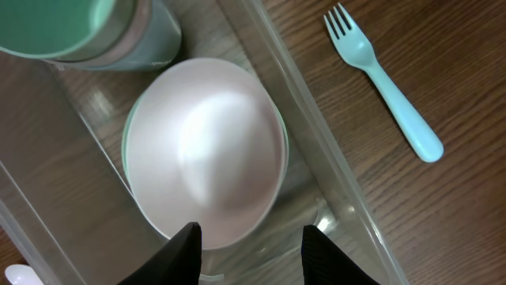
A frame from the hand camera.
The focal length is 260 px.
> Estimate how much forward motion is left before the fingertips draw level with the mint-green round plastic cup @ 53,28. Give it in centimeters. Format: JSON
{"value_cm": 4.9}
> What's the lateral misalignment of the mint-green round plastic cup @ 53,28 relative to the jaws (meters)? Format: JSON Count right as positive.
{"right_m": -0.086}
